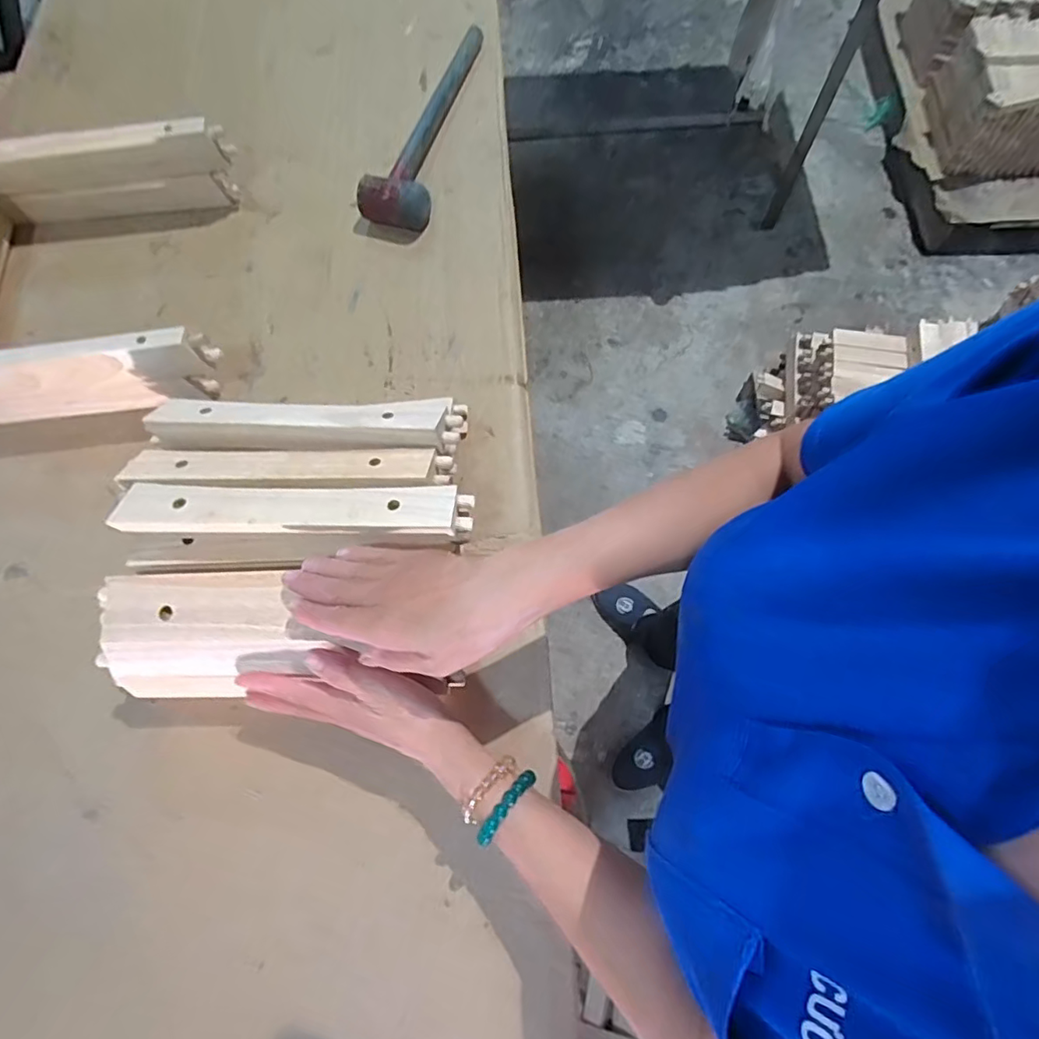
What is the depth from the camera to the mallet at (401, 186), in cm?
65.8
